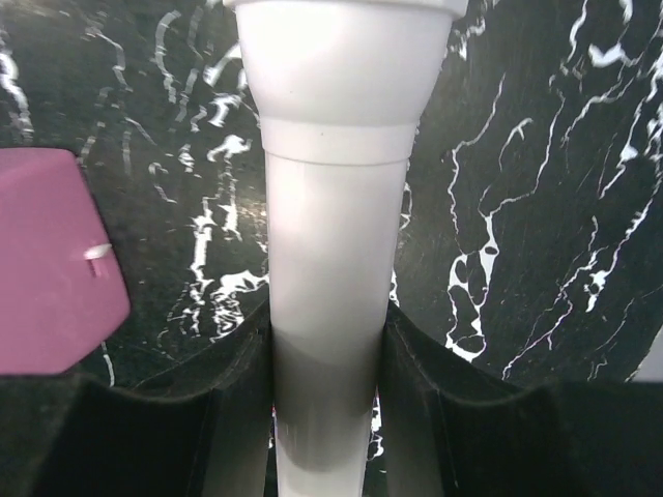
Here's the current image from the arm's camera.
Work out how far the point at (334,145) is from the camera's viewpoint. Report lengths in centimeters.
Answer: approximately 8.0cm
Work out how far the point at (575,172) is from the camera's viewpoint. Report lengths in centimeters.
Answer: approximately 21.1cm
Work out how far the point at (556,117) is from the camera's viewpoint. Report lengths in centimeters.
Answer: approximately 20.1cm
